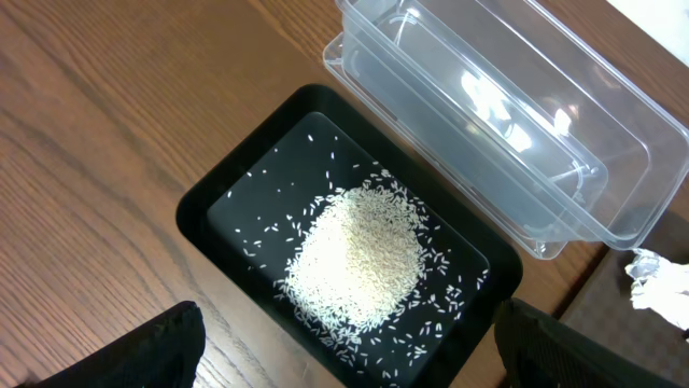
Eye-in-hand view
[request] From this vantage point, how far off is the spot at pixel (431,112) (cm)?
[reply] 31.4
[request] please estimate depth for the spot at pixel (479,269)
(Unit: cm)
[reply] 35.0
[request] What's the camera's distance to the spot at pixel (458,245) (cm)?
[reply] 35.3
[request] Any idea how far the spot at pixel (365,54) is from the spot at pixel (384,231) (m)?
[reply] 0.170
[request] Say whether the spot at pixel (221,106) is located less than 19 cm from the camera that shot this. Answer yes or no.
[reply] no
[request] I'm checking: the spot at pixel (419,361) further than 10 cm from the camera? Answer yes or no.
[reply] yes
